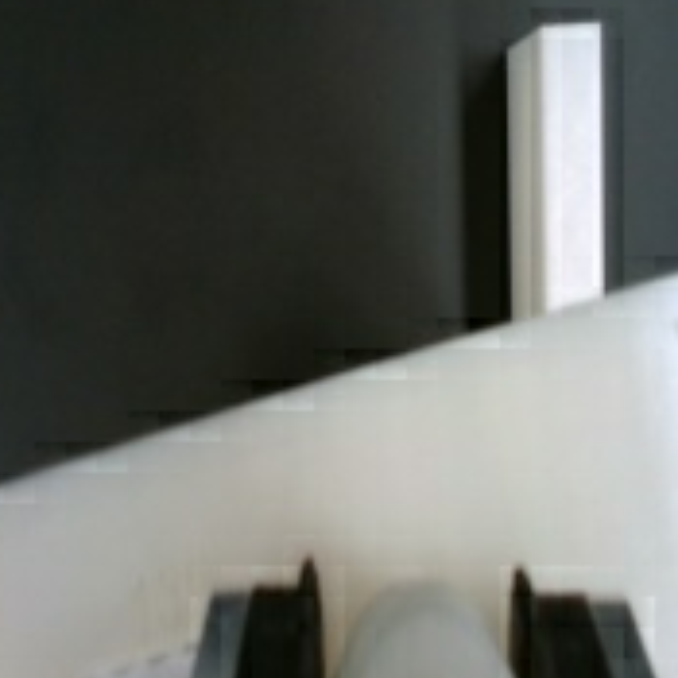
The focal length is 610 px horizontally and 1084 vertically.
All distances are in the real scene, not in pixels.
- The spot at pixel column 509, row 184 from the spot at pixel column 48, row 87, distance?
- ~0.16 m.
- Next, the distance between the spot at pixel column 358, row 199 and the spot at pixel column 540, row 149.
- ~0.06 m.
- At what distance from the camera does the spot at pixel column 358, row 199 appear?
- ~0.22 m.
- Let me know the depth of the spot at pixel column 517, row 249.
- ~0.22 m.
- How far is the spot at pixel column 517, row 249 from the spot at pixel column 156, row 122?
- ~0.13 m.
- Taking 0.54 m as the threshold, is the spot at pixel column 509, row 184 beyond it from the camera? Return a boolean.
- False
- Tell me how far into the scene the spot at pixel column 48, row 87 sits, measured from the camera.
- ~0.21 m.
